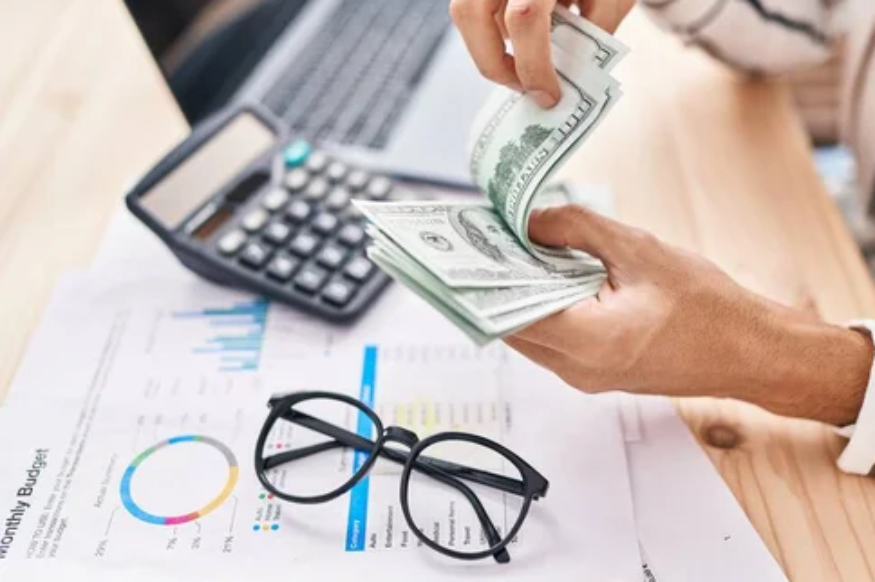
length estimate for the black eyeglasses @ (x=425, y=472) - 13.5 cm
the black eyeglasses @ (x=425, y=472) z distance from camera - 66.2 cm
